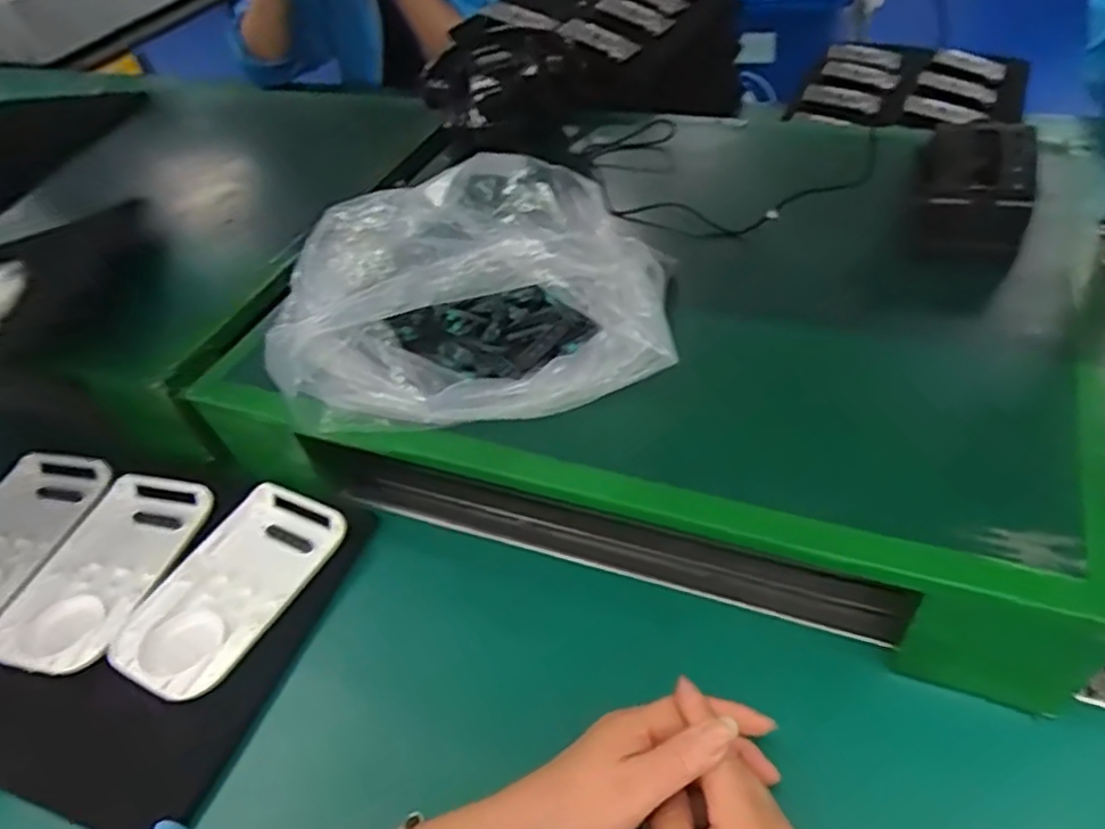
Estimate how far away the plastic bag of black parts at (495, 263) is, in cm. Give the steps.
Endpoints: (267, 329), (667, 291)
Real span: about 25.8 cm
Apparent span = sqrt((667 - 267)^2 + (329 - 291)^2) = 402 px
Focal length: about 720 px
Distance from the camera = focal length * real span / apparent span = 720 * 25.8 / 402 = 46.2 cm
